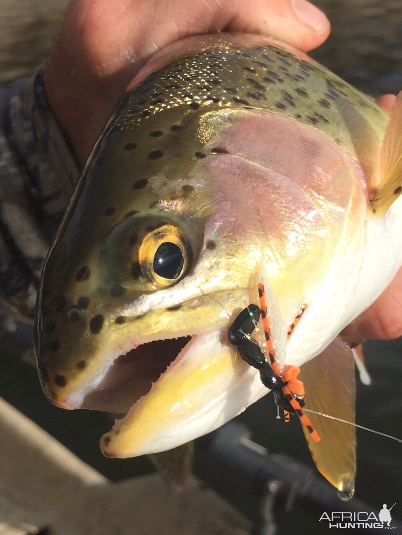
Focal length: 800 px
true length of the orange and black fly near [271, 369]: 4 centimetres.
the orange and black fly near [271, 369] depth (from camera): 24 centimetres.
